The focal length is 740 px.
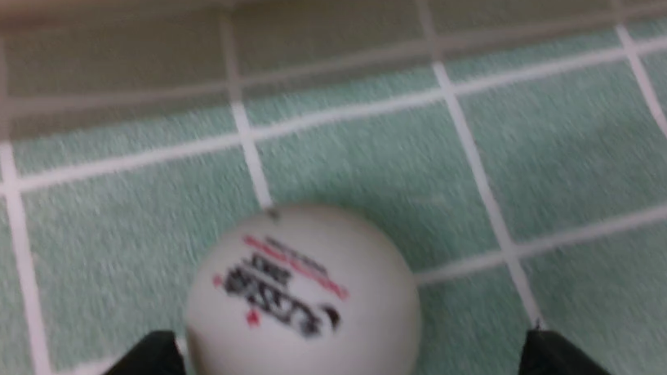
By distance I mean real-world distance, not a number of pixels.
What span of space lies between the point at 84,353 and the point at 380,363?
6.2 centimetres

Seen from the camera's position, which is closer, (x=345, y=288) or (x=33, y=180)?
(x=345, y=288)

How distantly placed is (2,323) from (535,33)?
0.423ft

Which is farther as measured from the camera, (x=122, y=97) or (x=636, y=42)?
(x=636, y=42)

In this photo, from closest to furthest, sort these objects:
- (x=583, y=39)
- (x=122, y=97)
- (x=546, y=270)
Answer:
(x=122, y=97)
(x=546, y=270)
(x=583, y=39)

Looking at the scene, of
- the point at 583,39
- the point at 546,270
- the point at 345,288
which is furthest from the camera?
the point at 583,39

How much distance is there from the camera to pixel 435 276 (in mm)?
157

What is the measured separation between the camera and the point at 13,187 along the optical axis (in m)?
0.15

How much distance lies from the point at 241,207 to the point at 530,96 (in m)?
0.07

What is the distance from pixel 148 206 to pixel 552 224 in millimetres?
88

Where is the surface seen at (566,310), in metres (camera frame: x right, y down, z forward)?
(0.050, 0.026, 0.158)

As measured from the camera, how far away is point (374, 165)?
0.538ft

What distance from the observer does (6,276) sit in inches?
5.67

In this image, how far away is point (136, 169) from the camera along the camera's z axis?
0.16 m

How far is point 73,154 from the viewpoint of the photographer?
0.508ft

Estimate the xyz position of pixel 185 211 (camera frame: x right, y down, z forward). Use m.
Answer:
(-0.031, 0.005, 0.154)

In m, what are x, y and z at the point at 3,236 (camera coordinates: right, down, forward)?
(-0.065, 0.010, 0.147)

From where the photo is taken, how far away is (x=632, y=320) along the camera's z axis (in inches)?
6.27

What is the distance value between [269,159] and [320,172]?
1.1cm

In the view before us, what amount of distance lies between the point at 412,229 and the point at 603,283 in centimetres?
4.4

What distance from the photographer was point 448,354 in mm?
151

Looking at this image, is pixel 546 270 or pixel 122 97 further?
pixel 546 270

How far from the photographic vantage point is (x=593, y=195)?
169 millimetres
